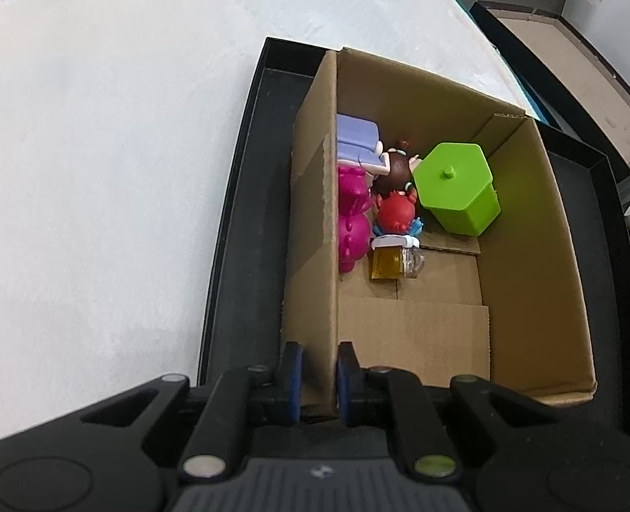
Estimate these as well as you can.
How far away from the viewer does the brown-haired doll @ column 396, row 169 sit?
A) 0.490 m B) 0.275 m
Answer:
B) 0.275 m
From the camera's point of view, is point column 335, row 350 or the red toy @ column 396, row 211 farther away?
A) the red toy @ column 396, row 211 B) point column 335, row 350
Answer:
A) the red toy @ column 396, row 211
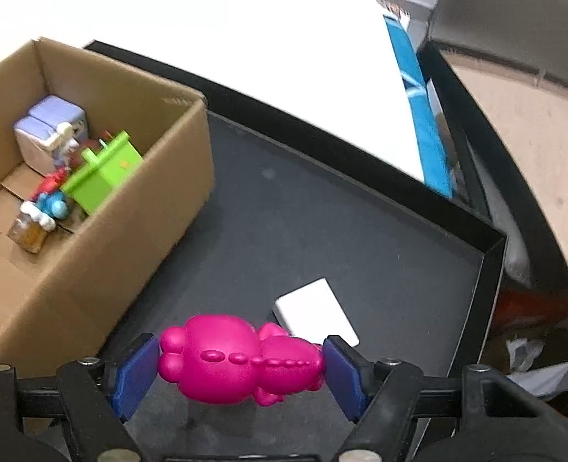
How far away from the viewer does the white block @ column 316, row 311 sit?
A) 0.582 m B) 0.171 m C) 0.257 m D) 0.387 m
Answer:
C) 0.257 m
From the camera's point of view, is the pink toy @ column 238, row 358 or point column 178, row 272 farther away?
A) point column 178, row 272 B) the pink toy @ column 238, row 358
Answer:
A) point column 178, row 272
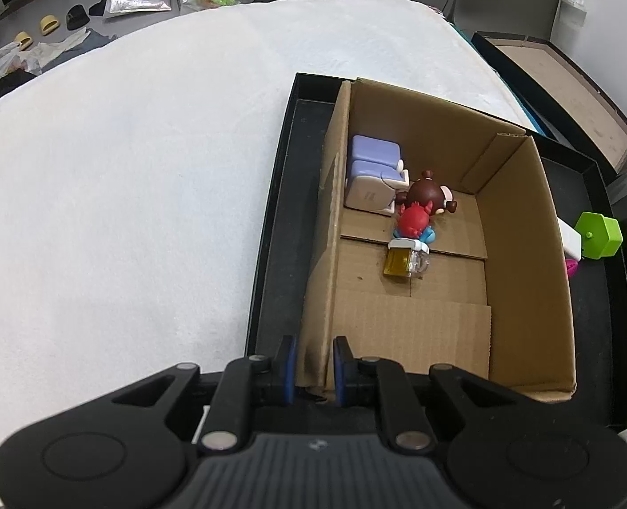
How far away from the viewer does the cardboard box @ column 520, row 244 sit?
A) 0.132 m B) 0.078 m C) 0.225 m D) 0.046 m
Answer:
C) 0.225 m
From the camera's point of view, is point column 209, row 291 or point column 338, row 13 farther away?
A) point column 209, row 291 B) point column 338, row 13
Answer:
B) point column 338, row 13
